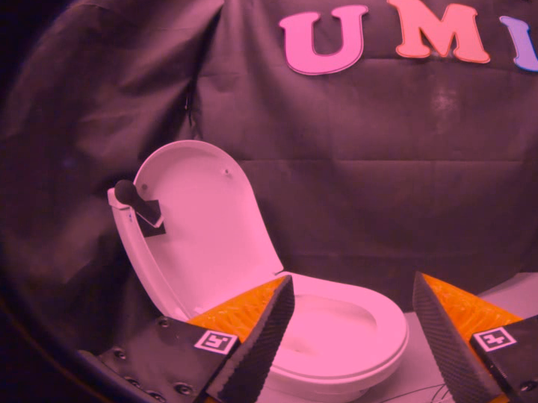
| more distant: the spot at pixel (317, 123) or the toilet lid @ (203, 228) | The spot at pixel (317, 123) |
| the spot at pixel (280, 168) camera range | 31.5 inches |
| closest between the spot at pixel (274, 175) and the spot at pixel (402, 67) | The spot at pixel (402, 67) |
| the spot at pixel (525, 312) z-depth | 16.5 inches |
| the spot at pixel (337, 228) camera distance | 30.2 inches |
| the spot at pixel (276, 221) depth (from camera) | 33.8 inches |
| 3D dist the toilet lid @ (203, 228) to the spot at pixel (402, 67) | 29.5 inches |
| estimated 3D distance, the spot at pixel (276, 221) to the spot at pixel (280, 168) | 8.3 inches |
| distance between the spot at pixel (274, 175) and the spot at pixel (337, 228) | 11.4 inches |
